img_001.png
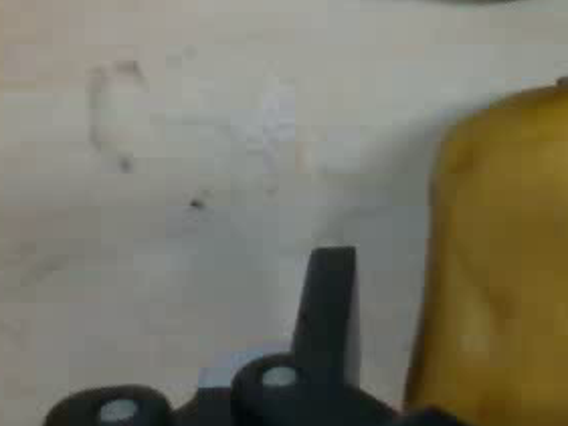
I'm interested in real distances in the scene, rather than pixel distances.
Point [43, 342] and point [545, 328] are nine centimetres apart.
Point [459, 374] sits seventeen centimetres from the camera.
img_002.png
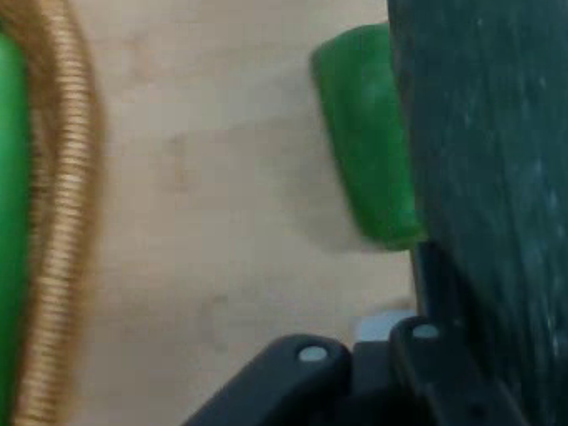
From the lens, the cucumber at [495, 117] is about seventeen centimetres away.
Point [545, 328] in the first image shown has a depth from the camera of seventeen centimetres.
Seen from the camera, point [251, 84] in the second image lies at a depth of forty centimetres.
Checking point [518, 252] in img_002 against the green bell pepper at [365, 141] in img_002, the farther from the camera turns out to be the green bell pepper at [365, 141] in img_002.
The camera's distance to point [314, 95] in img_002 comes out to thirty-nine centimetres.
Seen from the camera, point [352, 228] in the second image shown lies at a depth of thirty-eight centimetres.
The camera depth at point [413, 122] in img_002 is eighteen centimetres.
